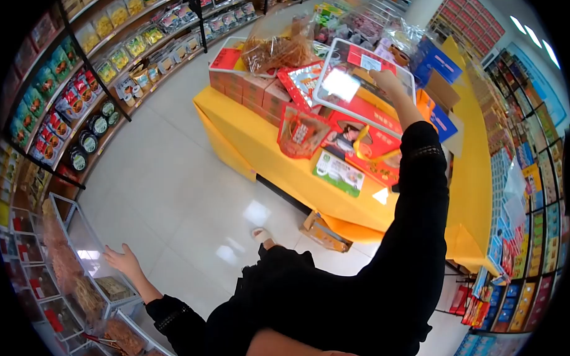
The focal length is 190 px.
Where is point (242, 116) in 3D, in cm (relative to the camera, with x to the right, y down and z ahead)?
(-18.8, -27.2, 80.6)

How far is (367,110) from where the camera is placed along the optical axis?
550mm

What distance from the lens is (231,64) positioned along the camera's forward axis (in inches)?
25.63

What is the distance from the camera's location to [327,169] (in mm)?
750

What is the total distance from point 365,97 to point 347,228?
77.0 centimetres

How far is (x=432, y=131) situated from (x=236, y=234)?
128.2 centimetres

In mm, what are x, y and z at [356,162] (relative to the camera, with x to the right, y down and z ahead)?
(297, -62, 756)

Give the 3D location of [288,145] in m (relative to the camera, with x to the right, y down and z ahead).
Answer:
(0.014, -0.122, 0.711)

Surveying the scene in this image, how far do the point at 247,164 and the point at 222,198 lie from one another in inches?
16.41

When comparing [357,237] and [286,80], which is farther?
[357,237]

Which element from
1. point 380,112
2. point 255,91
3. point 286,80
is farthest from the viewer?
point 255,91

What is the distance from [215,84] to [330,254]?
1.145m

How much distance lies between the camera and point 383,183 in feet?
2.499

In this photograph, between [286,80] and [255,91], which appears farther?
[255,91]

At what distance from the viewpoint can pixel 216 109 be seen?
0.799m

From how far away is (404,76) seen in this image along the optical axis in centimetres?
81.4

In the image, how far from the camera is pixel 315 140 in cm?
65.7

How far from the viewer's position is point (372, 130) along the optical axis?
1.878ft

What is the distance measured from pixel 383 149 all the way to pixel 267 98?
47.1 cm

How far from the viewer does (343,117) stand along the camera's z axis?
0.609m

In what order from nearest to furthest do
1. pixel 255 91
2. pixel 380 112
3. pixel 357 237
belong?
1. pixel 380 112
2. pixel 255 91
3. pixel 357 237

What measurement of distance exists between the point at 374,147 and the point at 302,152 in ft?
0.887
